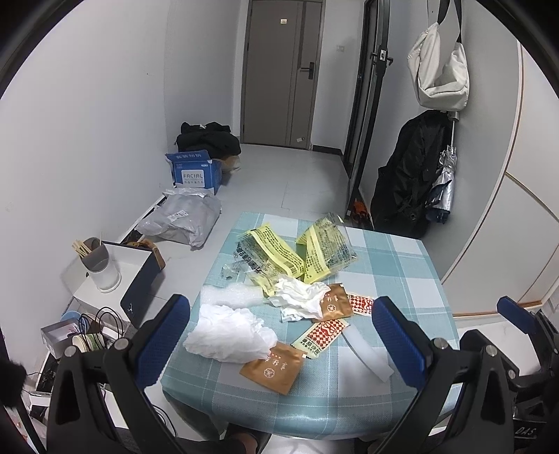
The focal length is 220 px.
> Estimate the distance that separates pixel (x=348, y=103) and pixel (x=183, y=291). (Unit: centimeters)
223.7 cm.
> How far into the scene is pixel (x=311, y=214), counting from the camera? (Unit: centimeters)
121.2 cm.
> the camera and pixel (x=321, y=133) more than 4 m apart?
Nope.
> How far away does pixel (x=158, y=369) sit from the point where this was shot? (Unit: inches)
2.6 in.
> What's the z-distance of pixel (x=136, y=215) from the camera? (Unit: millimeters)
885 mm.
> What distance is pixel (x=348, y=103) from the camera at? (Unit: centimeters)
184.9 cm.
